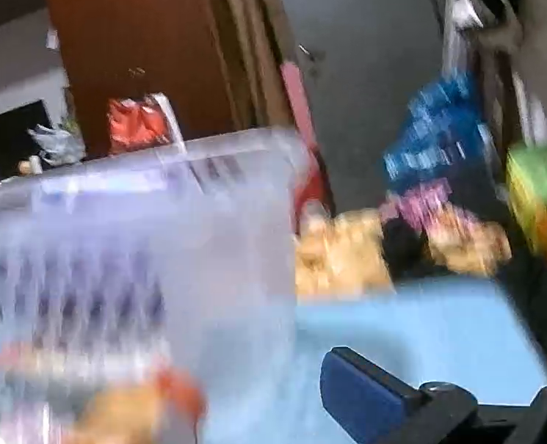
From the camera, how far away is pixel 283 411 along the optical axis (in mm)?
283

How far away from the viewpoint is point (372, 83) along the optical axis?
2634 millimetres

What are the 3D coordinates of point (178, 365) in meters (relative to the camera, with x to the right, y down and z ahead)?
(-0.044, 0.069, 0.255)

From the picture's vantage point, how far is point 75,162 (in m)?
2.71

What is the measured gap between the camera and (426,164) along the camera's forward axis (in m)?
1.51

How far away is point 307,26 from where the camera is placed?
8.501 feet

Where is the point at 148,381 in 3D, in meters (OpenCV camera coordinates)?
(-0.056, 0.075, 0.243)

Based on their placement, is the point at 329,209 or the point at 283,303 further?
the point at 329,209

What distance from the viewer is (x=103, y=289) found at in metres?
0.25

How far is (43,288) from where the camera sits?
258 mm

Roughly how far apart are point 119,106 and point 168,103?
245 mm

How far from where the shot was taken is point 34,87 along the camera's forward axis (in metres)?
3.06

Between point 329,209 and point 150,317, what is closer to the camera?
point 150,317

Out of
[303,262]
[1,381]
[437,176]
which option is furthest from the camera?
[437,176]

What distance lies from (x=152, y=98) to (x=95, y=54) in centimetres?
36.8

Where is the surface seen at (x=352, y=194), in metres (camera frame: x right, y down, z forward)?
(0.402, -0.136, 2.765)

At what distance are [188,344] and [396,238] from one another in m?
0.97

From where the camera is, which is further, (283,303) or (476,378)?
(283,303)

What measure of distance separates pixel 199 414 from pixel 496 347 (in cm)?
18.0

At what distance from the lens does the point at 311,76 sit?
2659mm

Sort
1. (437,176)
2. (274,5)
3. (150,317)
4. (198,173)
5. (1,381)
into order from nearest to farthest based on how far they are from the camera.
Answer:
(150,317), (1,381), (198,173), (437,176), (274,5)

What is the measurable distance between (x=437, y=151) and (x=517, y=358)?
4.296 ft

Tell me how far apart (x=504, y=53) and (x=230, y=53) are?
1.46 metres
